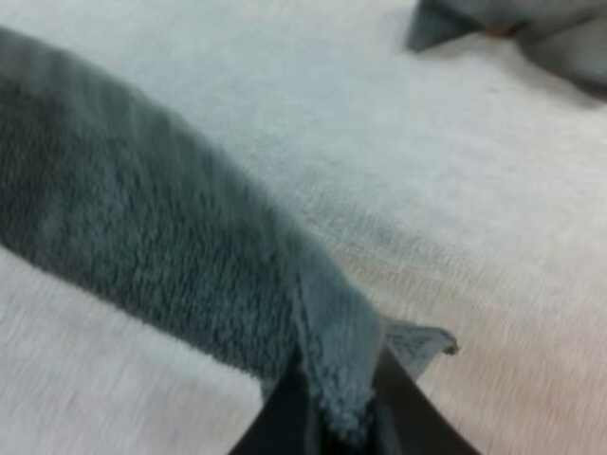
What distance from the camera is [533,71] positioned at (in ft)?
1.548

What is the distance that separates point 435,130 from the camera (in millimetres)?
466

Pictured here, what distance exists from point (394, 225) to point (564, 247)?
0.125 m

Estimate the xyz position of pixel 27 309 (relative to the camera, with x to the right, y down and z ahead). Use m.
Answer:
(-0.222, 0.058, 0.458)

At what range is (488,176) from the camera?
450mm

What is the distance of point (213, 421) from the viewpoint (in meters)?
0.419

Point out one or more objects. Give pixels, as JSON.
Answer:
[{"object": "towel", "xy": [161, 256]}]

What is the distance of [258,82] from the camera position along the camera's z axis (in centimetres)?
49.6

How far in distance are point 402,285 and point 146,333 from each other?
19.8 centimetres

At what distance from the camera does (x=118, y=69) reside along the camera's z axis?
0.514 metres

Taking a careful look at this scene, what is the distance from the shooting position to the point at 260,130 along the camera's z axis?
483 mm

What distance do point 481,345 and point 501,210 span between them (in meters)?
0.104

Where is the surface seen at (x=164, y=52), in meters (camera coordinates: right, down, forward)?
(-0.129, -0.163, 0.514)

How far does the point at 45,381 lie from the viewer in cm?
44.0
